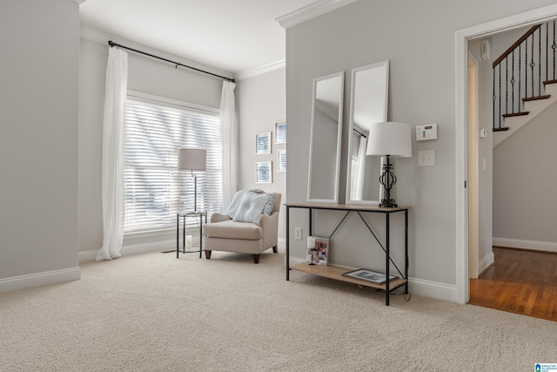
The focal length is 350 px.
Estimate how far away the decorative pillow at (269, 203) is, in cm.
456.2
